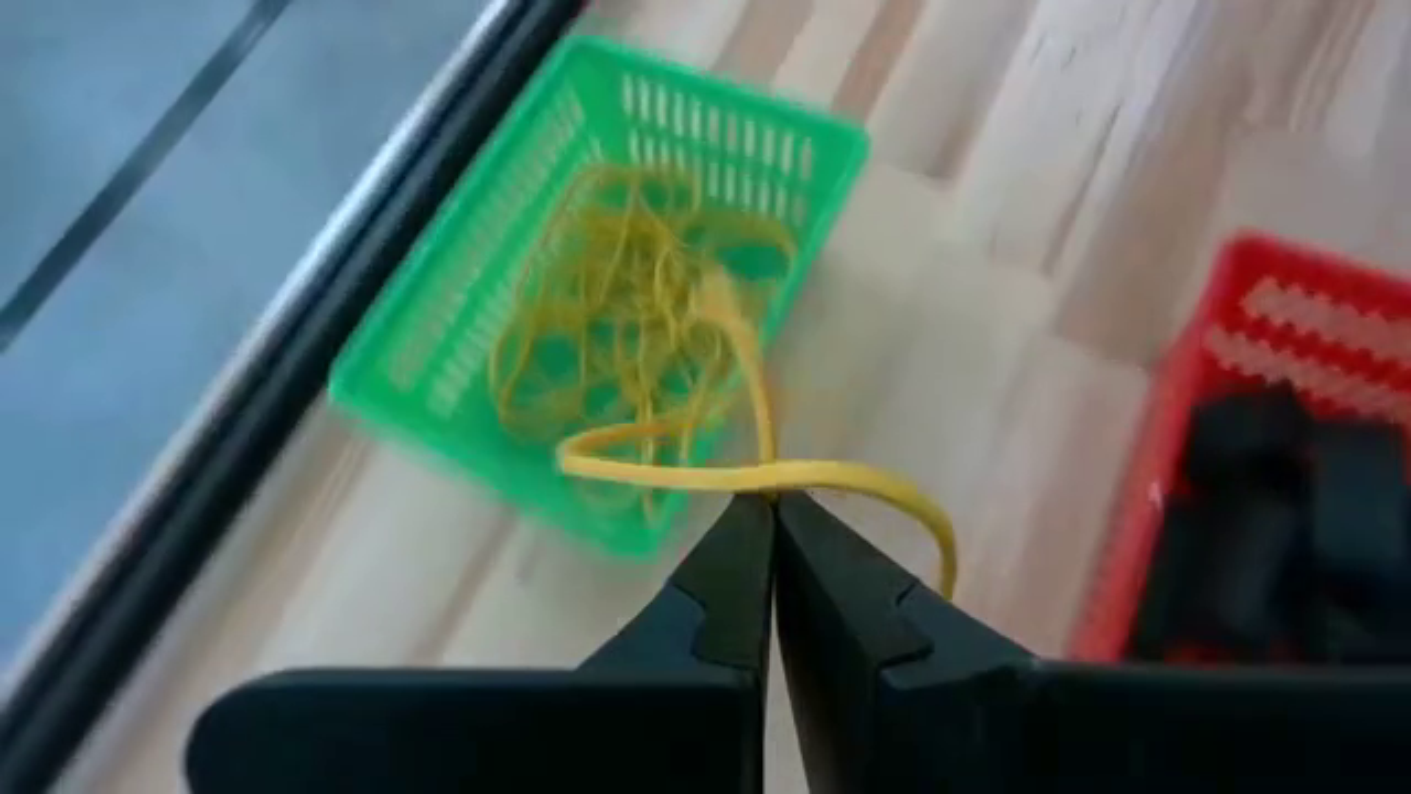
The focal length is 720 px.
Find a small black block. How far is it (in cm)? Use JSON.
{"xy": [1246, 433], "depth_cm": 20.3}
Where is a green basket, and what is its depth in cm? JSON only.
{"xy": [614, 106], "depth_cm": 26.3}
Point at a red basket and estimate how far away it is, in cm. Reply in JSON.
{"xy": [1301, 320], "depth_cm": 21.1}
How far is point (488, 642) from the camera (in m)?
0.24
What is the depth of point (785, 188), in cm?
25.5
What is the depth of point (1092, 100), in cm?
28.5
